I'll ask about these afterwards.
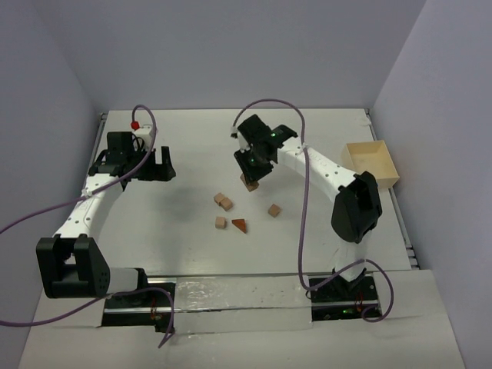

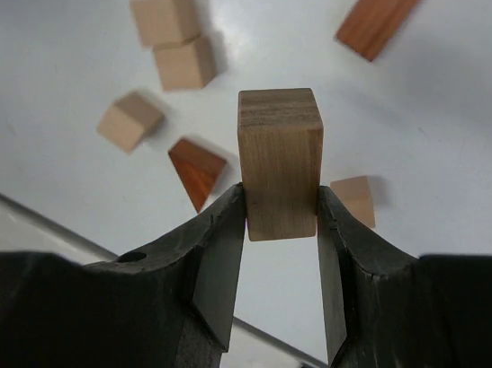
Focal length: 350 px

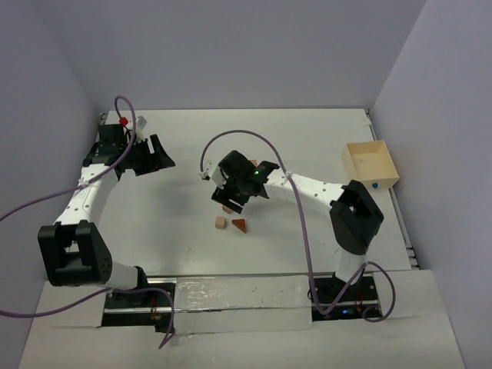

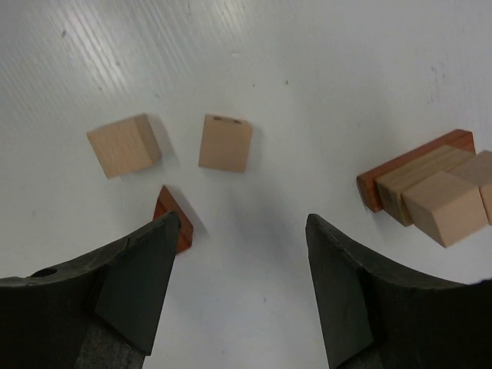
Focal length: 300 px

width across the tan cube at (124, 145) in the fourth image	4 cm
